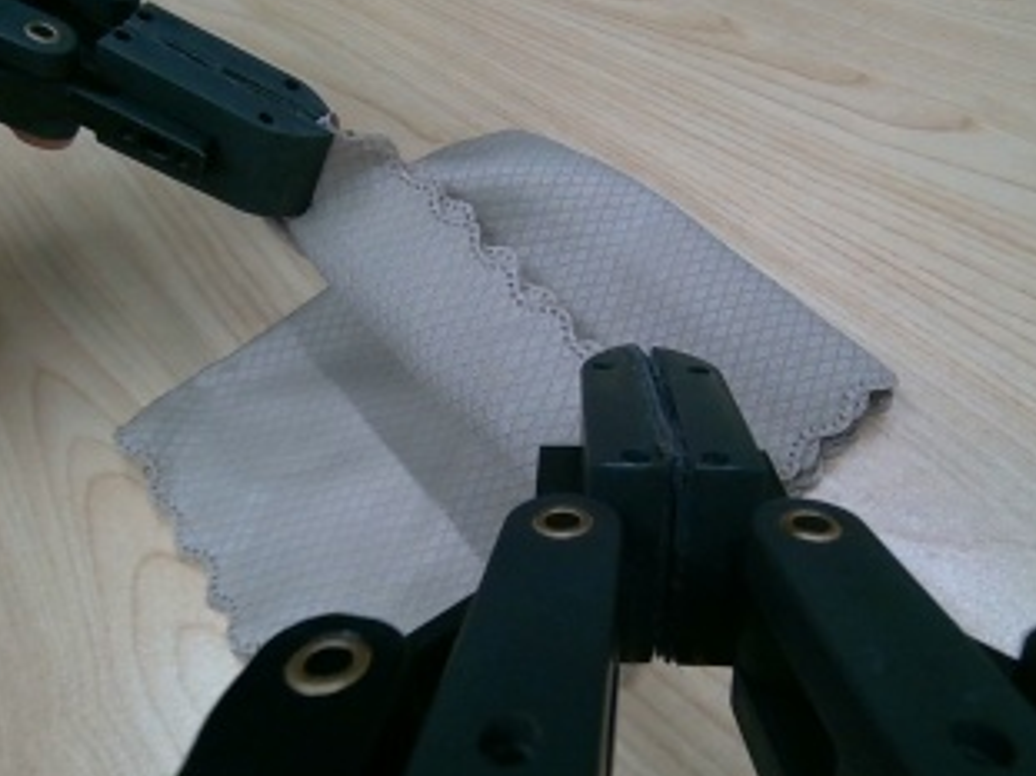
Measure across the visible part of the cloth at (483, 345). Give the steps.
Actual span ~ 14.6 cm
Edges: (147, 467), (733, 255)
Span in pixels = sqrt((733 - 147)**2 + (467 - 255)**2) = 623 px
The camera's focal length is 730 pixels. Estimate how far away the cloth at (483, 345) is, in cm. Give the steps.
Distance = focal length * actual span / span in pixels = 730 * 14.6 / 623 = 17.1 cm
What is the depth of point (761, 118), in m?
0.207
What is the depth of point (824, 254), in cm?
17.7
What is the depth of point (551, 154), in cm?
18.1
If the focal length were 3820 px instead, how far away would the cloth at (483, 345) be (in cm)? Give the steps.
Distance = focal length * actual span / span in pixels = 3820 * 14.6 / 623 = 89.5 cm
